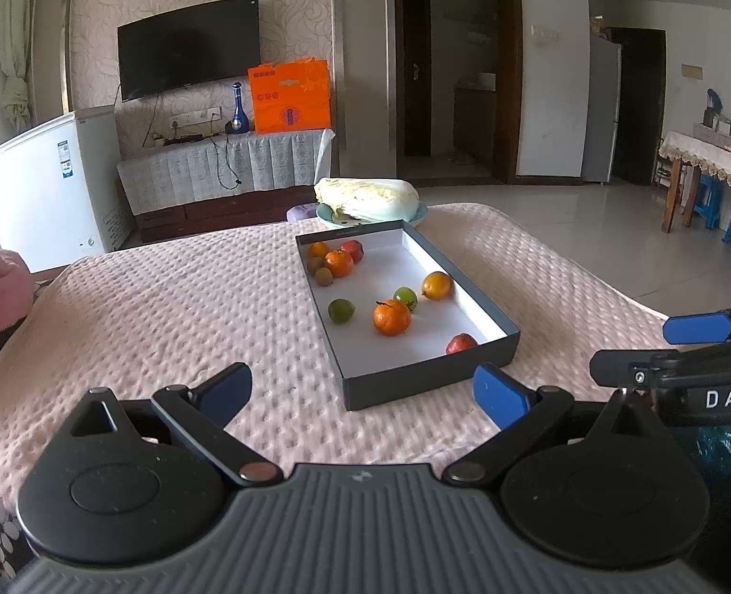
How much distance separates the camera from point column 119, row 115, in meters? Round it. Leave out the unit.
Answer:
1.6
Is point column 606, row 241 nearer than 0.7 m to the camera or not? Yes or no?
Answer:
No.
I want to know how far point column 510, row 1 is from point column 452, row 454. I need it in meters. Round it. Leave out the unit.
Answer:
3.0
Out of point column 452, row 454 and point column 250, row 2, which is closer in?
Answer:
point column 452, row 454
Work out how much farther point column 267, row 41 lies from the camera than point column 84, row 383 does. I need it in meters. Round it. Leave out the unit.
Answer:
1.4
